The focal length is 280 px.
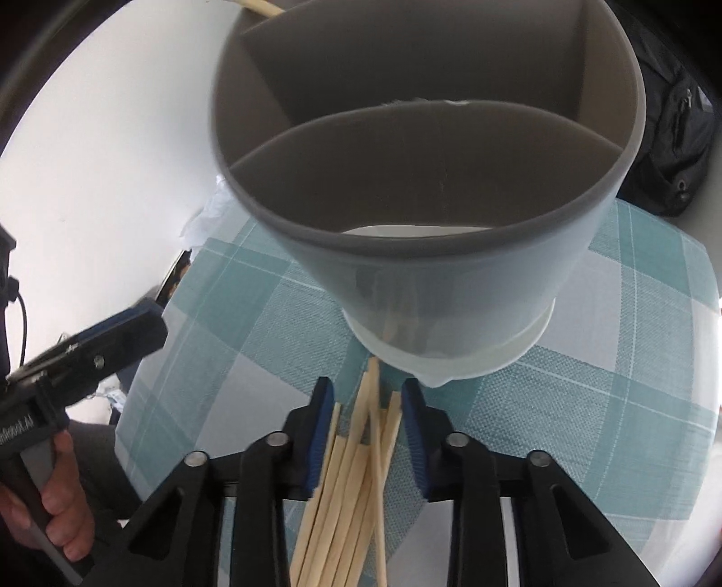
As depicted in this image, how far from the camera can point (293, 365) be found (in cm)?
14.2

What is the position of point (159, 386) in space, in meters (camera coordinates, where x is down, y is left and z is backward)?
(0.055, 0.159, -0.162)

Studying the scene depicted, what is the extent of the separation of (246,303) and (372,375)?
99 mm

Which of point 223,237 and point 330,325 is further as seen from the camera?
point 223,237

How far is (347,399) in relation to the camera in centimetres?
12.7

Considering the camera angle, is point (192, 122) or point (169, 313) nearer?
point (169, 313)

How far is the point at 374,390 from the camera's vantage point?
123mm

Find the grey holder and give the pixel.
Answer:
(429, 190)

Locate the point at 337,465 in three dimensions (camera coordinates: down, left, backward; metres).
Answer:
(0.069, 0.014, -0.114)

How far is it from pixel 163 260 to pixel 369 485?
3.241 feet

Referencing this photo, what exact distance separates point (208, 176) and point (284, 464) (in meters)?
1.043

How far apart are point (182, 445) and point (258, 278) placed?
127mm

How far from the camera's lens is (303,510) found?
109mm

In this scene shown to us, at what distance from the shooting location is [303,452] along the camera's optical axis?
74 millimetres

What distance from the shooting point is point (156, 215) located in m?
0.668

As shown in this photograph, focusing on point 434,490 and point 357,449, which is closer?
point 434,490

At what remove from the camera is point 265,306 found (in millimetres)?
163

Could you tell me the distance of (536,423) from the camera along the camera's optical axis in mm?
99

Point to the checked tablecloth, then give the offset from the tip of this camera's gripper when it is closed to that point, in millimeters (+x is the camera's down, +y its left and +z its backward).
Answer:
(586, 398), offset (2, -100, 34)
